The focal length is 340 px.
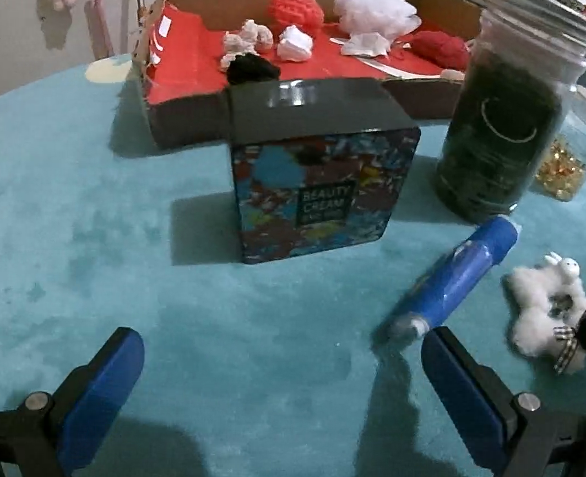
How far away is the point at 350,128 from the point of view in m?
0.105

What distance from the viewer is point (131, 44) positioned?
3.231 feet

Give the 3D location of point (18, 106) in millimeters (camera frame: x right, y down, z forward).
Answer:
(-306, -147, 263)

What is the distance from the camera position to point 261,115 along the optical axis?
4.20 inches

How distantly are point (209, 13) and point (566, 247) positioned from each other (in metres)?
0.424

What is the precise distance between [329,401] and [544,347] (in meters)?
0.098

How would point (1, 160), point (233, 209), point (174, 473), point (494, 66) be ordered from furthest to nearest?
point (1, 160) → point (233, 209) → point (494, 66) → point (174, 473)

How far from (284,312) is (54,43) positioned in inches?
53.91

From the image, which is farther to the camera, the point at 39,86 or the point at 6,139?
the point at 39,86

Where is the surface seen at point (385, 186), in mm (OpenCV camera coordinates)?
(37, -20, 129)

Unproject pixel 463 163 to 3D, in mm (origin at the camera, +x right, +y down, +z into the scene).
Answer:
(87, -38, 154)

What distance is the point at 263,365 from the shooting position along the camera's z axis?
0.119 metres

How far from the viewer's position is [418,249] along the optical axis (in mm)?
156

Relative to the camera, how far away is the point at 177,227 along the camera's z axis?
0.159m

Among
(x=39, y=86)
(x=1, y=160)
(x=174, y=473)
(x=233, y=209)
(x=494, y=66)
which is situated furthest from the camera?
(x=39, y=86)

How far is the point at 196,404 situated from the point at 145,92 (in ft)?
0.516

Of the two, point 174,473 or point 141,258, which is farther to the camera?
point 141,258

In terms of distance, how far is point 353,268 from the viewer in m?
0.148

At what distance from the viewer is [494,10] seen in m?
0.100

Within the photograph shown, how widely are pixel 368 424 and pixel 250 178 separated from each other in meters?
0.095

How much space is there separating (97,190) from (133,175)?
0.024 m

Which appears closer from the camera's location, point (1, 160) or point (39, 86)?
point (1, 160)

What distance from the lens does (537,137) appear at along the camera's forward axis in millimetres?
120
